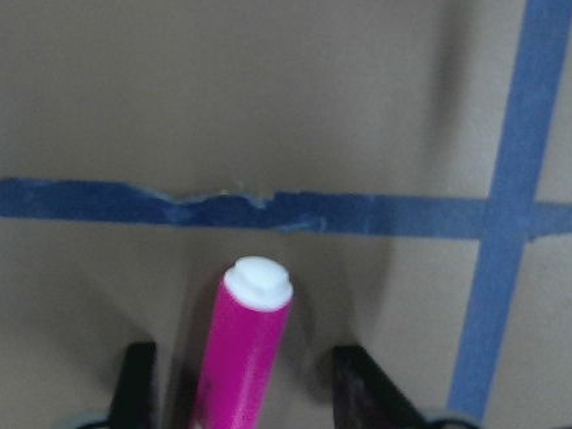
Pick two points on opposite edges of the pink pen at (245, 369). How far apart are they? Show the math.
Physical size ≈ 1.6 cm
Endpoints: (204, 359), (270, 376)
Apparent size = √((270 - 204)² + (376 - 359)²) = 68 px
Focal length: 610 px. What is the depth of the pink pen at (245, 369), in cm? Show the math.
Depth = focal length · physical size / apparent size = 610 · 1.6 / 68 = 14.4 cm
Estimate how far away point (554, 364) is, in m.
0.148
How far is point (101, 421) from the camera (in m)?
0.118
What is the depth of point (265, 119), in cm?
13.0
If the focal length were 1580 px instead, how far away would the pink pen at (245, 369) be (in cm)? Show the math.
Depth = focal length · physical size / apparent size = 1580 · 1.6 / 68 = 37.2 cm
